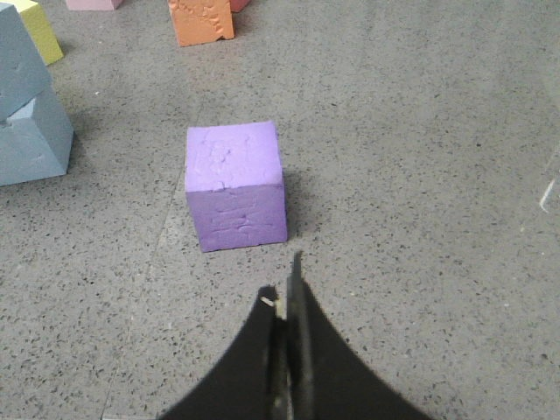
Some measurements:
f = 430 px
10 centimeters: is the spot at pixel (242, 207) farther than that from the camera?
Answer: yes
Guess how far the spot at pixel (218, 246) is from the lens.
Answer: around 28.8 centimeters
Which is farther from the spot the photo was taken from, the spot at pixel (318, 250) or the spot at pixel (339, 87)?
Answer: the spot at pixel (339, 87)
Of the spot at pixel (93, 366) and the spot at pixel (194, 76), which sits deeper in the scene?
Answer: the spot at pixel (194, 76)
Where along the depth axis is the spot at pixel (253, 300), counting from the camera?
Answer: around 26.5 centimeters
Using depth, how far is the spot at pixel (194, 76) from the spot at pixel (242, 207)?
Answer: around 23.0 centimeters
